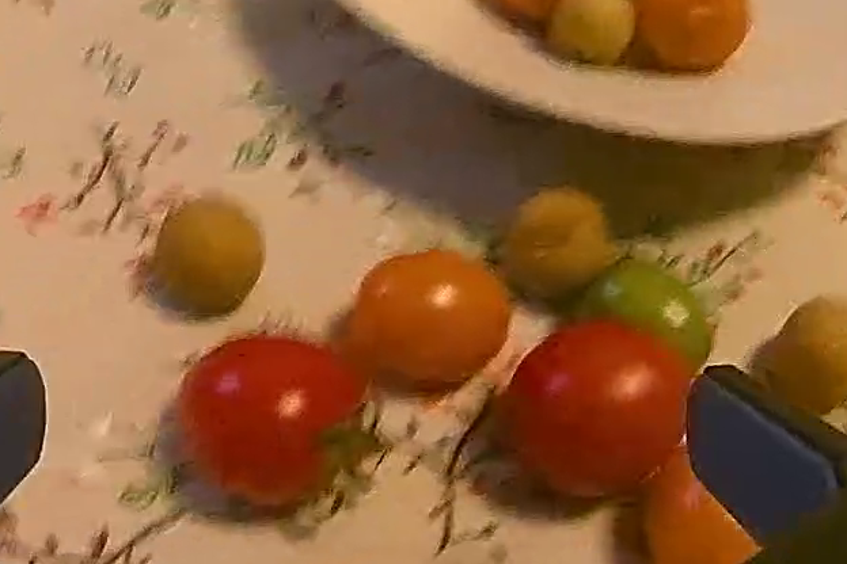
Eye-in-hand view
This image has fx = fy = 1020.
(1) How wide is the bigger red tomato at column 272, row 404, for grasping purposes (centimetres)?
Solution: approximately 3.4 cm
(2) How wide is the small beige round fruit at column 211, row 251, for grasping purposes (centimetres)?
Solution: approximately 2.5 cm
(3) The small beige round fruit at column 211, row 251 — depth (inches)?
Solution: approximately 9.0 in
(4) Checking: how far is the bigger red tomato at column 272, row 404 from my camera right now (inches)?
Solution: approximately 7.4 in
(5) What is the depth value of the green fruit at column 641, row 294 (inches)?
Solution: approximately 8.8 in
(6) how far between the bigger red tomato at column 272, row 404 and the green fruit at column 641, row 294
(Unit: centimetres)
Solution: approximately 9.0 cm
